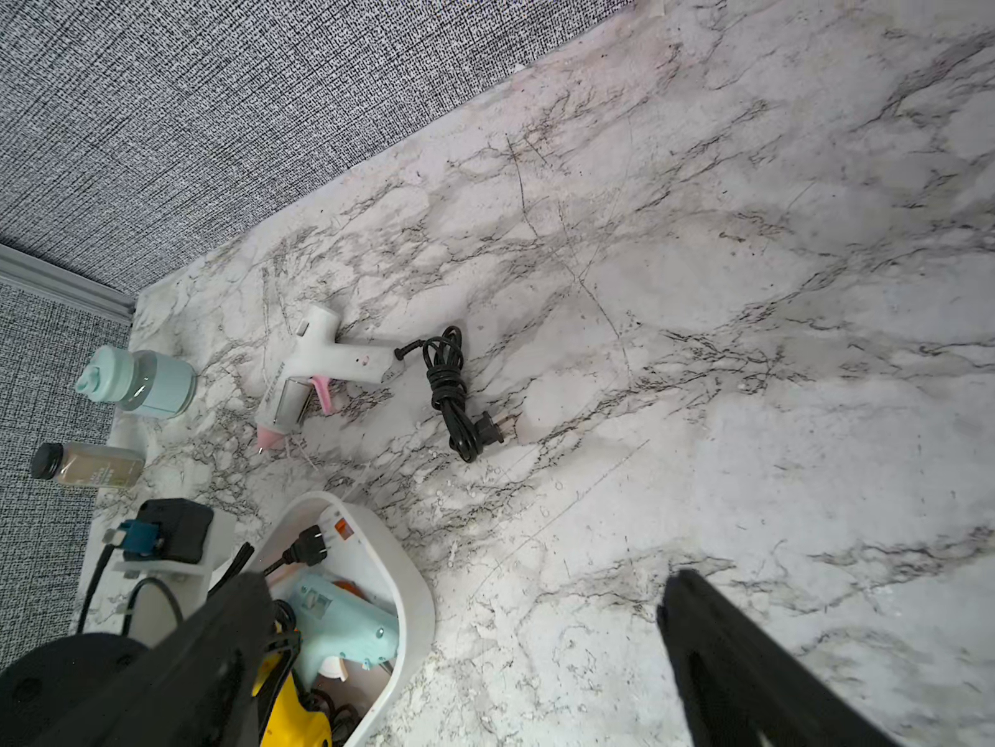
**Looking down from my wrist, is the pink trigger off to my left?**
Yes

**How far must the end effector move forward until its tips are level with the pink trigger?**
0.326 m

